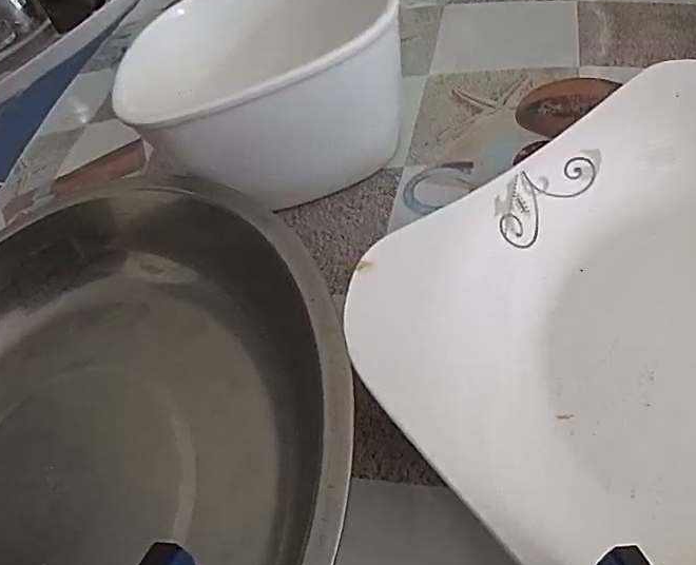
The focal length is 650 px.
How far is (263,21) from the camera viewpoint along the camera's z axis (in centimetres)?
27.4

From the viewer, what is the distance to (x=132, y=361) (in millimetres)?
223

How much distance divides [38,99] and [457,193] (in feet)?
1.10

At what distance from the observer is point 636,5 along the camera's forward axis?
0.27 metres

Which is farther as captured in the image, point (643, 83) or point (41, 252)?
point (41, 252)

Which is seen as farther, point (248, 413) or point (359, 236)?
point (359, 236)

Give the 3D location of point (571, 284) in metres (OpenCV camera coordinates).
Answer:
(0.064, -0.001, 0.180)

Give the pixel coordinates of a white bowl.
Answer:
(273,78)

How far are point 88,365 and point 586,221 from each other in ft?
0.60

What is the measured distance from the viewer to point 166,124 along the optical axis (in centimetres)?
20.0

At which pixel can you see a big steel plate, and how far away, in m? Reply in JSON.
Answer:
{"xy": [83, 426], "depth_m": 0.212}

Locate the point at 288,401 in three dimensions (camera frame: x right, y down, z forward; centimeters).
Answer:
(-1.8, 3.5, 18.7)

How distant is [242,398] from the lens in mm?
198

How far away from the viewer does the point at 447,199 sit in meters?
0.23

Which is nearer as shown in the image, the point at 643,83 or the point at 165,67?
the point at 643,83

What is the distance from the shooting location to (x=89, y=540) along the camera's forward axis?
0.18 m

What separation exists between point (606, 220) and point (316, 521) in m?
0.12

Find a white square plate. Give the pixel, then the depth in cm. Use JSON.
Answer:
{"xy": [695, 352], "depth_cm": 15.5}

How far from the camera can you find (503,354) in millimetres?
168

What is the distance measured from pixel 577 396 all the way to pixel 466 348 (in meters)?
0.03
